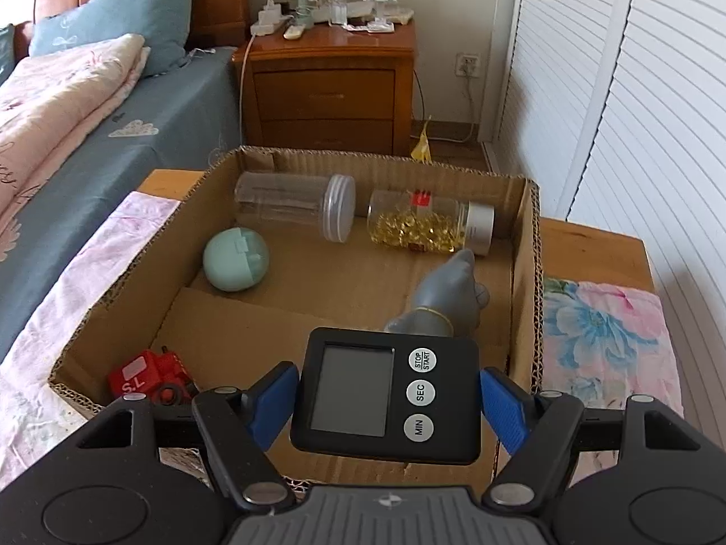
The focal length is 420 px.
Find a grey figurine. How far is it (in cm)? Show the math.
Pixel: (449, 295)
Edges: (418, 283), (475, 328)
Apparent size = √((475 − 418)² + (328 − 283)²) = 73 px
Real size ≈ 4.3 cm
Depth = focal length × real size ÷ apparent size = 420 × 4.3 ÷ 73 = 24.7 cm
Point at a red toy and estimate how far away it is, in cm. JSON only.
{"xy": [149, 379], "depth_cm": 21.4}
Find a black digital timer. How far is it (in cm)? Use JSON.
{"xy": [387, 396], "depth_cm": 11.5}
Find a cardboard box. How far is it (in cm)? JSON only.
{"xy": [528, 250], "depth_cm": 26.2}
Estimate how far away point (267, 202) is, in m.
0.321
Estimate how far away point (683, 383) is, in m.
0.380
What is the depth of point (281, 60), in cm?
93.8
